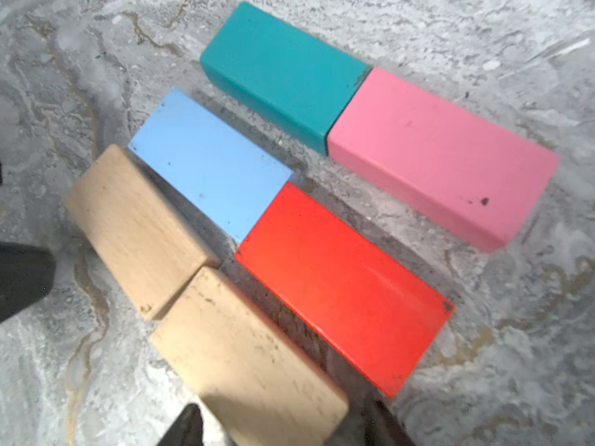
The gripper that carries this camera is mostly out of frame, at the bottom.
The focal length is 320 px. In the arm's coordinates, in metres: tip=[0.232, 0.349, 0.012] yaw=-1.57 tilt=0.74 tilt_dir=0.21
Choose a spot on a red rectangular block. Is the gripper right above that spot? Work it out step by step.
Red rectangular block: pixel (359, 298)
Spot straight below the gripper: (287, 422)
Gap right in the image ≈ 0.022 m
Gap up in the image ≈ 0.033 m
Image right, in the arm's axes = (cos(yaw), sin(yaw)) = (cos(-1.57), sin(-1.57)) = (0.001, -1.000)
Image up, in the arm's axes = (-sin(yaw), cos(yaw)) = (1.000, 0.001)
Move = gap right × image right + gap up × image up = 0.022 × (0.001, -1.000) + 0.033 × (1.000, 0.001) = (0.033, -0.022) m
Goal = tip + move = (0.232, 0.349) + (0.033, -0.022) = (0.265, 0.327) m
Distance to move = √(0.033² + (-0.022)²) = 0.040 m
Lined up (within 0.02 m)? 0.040 ≥ 0.02, so no
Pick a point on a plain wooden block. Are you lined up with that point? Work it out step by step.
Plain wooden block: pixel (279, 405)
Spot straight below the gripper: (287, 422)
Gap right in the image ≈ -0.001 m
Gap up in the image ≈ 0.006 m
Image right, in the arm's axes = (cos(yaw), sin(yaw)) = (cos(-1.57), sin(-1.57)) = (0.001, -1.000)
Image up, in the arm's axes = (-sin(yaw), cos(yaw)) = (1.000, 0.001)
Move = gap right × image right + gap up × image up = -0.001 × (0.001, -1.000) + 0.006 × (1.000, 0.001) = (0.006, 0.001) m
Goal = tip + move = (0.232, 0.349) + (0.006, 0.001) = (0.238, 0.350) m
Distance to move = √(0.006² + 0.001²) = 0.006 m
Lined up (within 0.02 m)? 0.006 < 0.02, so yes
